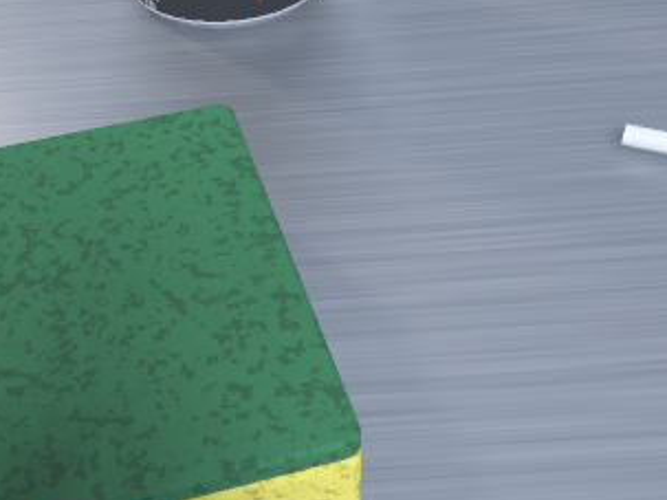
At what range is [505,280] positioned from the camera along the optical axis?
0.251 meters

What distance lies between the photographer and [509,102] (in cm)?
30.8

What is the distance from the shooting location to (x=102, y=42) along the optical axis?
33.8 cm

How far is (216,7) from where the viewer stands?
1.094ft

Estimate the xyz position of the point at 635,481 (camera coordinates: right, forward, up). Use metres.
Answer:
(0.064, 0.208, -0.049)

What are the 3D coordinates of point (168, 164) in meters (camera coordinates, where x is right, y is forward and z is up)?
(-0.041, 0.237, 0.021)

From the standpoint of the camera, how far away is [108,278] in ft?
0.684

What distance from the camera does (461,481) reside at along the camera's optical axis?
0.682 ft

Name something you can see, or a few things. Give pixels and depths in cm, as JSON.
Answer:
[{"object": "sponge", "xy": [141, 351], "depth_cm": 19.3}]

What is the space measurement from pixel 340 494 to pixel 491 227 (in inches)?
4.07

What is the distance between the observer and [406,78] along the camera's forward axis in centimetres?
31.8

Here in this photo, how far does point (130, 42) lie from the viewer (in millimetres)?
338
